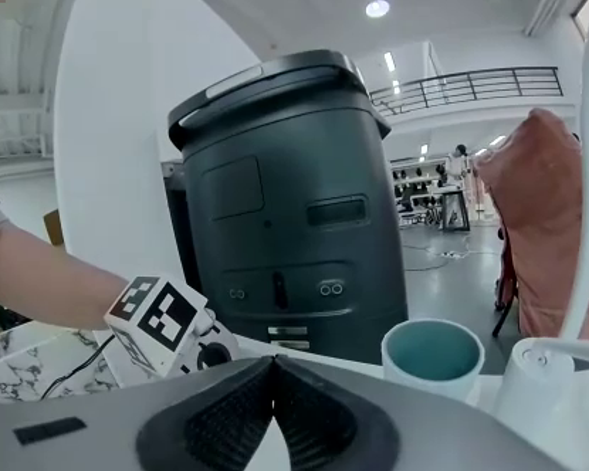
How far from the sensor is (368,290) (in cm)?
46.8

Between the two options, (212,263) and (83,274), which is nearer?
(83,274)

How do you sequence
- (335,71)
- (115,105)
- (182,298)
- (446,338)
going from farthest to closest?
(115,105)
(335,71)
(182,298)
(446,338)

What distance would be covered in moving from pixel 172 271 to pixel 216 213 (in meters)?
0.198

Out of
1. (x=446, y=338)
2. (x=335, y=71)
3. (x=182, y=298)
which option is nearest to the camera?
(x=446, y=338)

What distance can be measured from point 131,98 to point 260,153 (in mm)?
430

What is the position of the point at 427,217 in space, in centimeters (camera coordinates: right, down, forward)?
(333.4, -46.9, 495.7)

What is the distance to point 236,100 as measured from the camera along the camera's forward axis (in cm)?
39.4

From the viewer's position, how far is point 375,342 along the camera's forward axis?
48.3 centimetres

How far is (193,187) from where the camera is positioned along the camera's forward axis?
1.685 feet

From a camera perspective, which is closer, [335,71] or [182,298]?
[182,298]

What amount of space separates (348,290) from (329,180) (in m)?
0.242

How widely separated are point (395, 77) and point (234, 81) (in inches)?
310.90

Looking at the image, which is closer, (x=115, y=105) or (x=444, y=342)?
(x=444, y=342)

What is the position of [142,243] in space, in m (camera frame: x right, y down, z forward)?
(-0.379, 0.016, 0.461)

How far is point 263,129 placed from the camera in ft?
1.410

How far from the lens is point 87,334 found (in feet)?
1.354

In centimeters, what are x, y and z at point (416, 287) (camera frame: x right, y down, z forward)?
(108.5, 44.4, 174.4)

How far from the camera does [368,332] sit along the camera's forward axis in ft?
1.575

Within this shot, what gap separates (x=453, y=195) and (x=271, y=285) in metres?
4.630

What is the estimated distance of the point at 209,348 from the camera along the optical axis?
0.239 metres

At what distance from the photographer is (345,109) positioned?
1.339ft

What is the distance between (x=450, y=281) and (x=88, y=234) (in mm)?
2347
